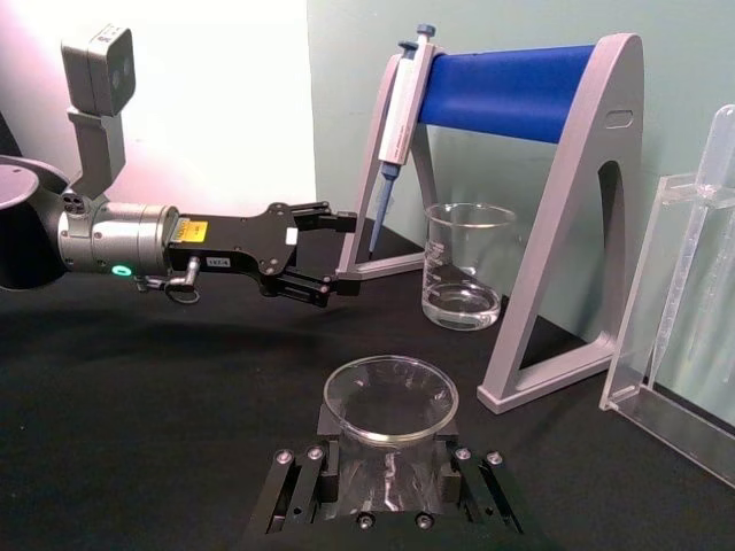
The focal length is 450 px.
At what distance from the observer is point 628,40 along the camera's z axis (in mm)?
282

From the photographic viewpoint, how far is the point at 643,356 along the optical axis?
0.358m

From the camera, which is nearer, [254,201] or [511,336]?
[511,336]

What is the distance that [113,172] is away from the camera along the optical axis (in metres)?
0.303

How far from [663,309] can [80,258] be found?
43.4 centimetres

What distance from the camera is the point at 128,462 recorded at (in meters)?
0.310

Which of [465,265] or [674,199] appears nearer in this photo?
[674,199]

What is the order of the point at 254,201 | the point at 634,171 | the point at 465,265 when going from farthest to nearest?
1. the point at 254,201
2. the point at 465,265
3. the point at 634,171

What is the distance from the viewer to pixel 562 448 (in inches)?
12.73

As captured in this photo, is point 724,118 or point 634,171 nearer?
point 724,118

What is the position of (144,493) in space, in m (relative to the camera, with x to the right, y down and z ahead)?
(-0.141, 0.139, 0.286)

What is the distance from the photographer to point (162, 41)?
885 mm

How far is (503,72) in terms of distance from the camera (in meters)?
0.374

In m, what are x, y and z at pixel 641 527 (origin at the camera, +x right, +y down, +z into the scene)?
(0.164, 0.149, 0.265)

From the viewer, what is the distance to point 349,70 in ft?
2.726

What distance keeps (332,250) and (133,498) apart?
18.44 inches

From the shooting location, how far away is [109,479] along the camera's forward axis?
0.972 feet

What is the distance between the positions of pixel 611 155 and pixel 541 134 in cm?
5.1

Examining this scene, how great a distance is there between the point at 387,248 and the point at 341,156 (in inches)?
12.43

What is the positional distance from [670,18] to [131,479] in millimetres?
508

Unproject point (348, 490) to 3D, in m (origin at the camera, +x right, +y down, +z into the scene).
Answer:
(-0.005, 0.067, 0.139)

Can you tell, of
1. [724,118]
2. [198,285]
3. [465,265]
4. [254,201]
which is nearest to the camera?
[724,118]

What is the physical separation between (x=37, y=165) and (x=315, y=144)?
2.458 feet
